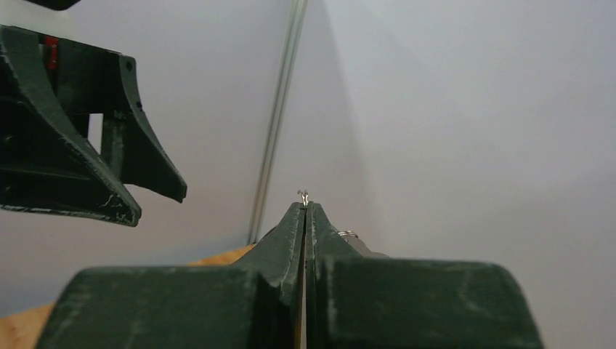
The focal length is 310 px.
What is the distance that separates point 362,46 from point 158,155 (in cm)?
70.3

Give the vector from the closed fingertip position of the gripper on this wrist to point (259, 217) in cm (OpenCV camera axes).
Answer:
(-14.9, 13.7, 92.5)

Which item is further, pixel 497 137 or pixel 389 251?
pixel 389 251

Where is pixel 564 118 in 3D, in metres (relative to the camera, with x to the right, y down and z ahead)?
(0.472, -0.098, 0.561)

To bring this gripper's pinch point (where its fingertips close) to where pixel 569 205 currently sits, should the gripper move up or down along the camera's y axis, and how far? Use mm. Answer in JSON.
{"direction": "down", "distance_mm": 41}

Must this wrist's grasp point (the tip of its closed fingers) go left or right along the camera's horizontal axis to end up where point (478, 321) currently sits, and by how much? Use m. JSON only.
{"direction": "right", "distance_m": 0.023}

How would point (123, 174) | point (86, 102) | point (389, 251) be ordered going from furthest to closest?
point (389, 251) → point (123, 174) → point (86, 102)

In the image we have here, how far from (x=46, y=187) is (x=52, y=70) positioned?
0.076 m

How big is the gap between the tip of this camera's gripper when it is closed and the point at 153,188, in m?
0.157

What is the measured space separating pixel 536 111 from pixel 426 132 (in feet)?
0.685

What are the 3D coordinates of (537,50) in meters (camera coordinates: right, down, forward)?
(0.439, -0.231, 0.583)

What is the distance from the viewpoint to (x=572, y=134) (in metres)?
0.554

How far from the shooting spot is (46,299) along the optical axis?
0.671 m

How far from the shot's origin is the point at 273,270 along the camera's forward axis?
0.072 m

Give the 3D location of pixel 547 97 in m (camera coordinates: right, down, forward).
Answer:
(0.453, -0.141, 0.575)

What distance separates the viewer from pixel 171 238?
0.862 metres

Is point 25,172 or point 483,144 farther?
point 483,144

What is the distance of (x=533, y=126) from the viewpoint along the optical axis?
23.21 inches

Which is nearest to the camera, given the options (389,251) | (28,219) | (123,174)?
(123,174)

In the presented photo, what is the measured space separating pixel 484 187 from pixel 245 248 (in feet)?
2.333

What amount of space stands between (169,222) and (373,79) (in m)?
0.660

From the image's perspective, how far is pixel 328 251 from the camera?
3.42 inches

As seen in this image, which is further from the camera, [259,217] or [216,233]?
[259,217]

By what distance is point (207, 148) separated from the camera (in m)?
0.863

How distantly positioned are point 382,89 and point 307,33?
31.2cm

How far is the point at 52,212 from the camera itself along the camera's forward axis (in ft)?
0.617

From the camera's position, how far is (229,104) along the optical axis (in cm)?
87.4
